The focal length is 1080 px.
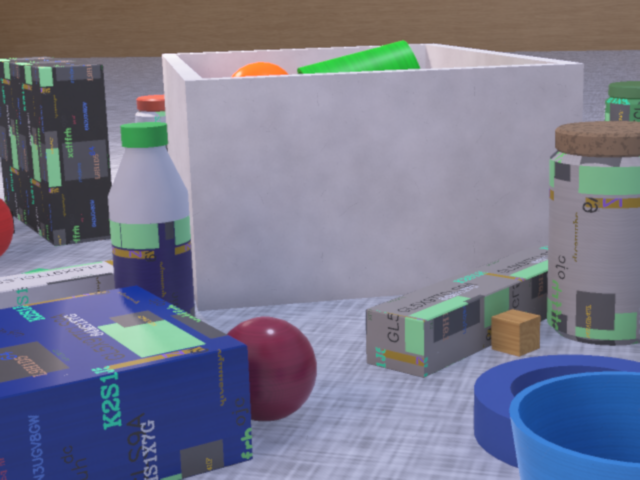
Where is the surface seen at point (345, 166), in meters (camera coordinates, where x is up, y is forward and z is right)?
(0.054, 0.796, 0.019)

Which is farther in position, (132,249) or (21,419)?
(132,249)

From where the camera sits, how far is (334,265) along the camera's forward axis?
0.811 m

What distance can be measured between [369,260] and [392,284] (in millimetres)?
27

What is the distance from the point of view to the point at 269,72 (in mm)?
1037

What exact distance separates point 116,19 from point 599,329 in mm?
4034

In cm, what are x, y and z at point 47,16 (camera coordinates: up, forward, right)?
(94.6, 455.5, -115.4)

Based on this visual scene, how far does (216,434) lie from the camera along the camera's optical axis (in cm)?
52.4

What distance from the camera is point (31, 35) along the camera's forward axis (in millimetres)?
4596

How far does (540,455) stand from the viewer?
34.9cm

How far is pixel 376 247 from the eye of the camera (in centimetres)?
81.4

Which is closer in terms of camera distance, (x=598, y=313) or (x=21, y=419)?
(x=21, y=419)

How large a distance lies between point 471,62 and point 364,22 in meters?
3.207

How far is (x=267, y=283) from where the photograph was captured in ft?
2.638

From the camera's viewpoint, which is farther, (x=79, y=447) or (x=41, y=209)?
(x=41, y=209)

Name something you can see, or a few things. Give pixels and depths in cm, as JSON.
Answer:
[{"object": "box", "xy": [56, 147], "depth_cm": 100.9}, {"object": "cube", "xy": [515, 333], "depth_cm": 67.7}]

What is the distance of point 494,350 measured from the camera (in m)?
0.692

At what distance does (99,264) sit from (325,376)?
0.659 ft
